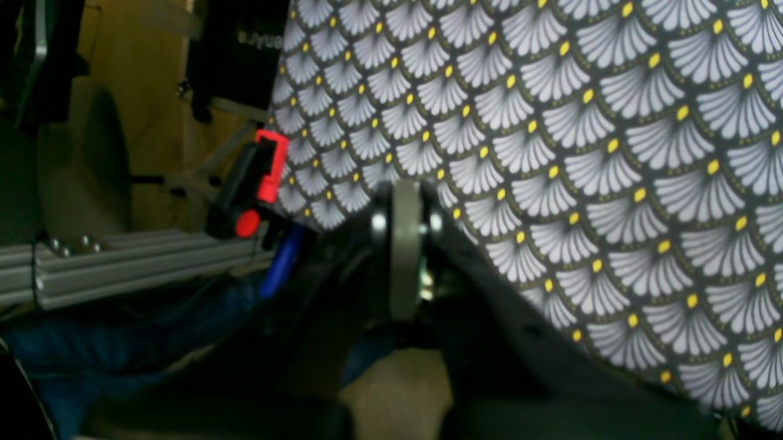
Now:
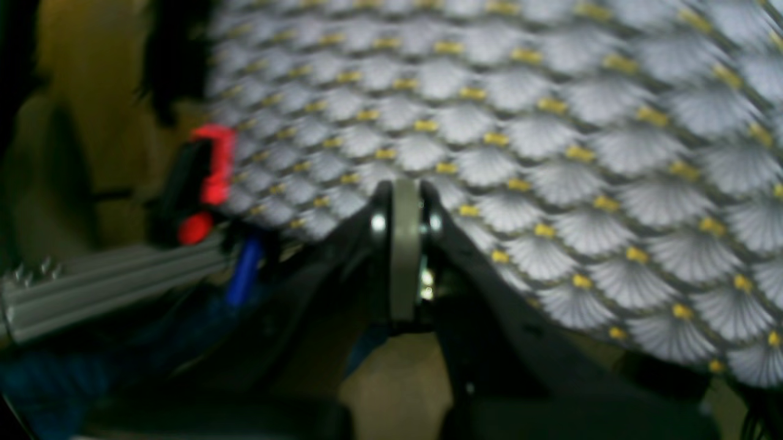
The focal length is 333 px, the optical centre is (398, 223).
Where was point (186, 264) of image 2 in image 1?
[216, 254]
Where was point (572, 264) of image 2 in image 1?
[625, 300]
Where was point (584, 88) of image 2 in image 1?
[655, 134]
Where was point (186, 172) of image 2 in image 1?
[249, 169]
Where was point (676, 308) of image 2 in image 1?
[728, 355]
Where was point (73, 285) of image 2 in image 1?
[110, 262]
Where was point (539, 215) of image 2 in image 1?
[596, 249]
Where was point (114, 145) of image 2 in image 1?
[149, 131]
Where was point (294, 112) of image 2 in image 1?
[359, 124]
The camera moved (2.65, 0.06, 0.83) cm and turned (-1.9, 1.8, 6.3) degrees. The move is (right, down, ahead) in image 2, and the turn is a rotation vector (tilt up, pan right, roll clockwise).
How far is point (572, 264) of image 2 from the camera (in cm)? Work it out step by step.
Match in image 1: (625, 300)
Lens distortion: small
With the camera's turn undone = (625, 300) rotated by (1.9, -1.8, -6.3) degrees = (615, 263)
Shift in x = 615 - 572 = 43 px
Pixels from centre = 615 - 398 = 217 px
Depth = (focal length * move right - pixels from centre * move ahead) / shift = (333 * 2.65 - 217 * 0.83) / 43 = (882.45 - 180.11) / 43 = 702.34 / 43 = 16.3 cm
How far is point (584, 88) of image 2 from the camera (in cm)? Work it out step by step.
Match in image 1: (655, 134)
Lens distortion: small
With the camera's turn undone = (655, 134) rotated by (1.9, -1.8, -6.3) degrees = (630, 97)
Shift in x = 630 - 584 = 46 px
Pixels from centre = 630 - 398 = 232 px
Depth = (focal length * move right - pixels from centre * move ahead) / shift = (333 * 2.65 - 232 * 0.83) / 46 = (882.45 - 192.56) / 46 = 689.89 / 46 = 15.0 cm
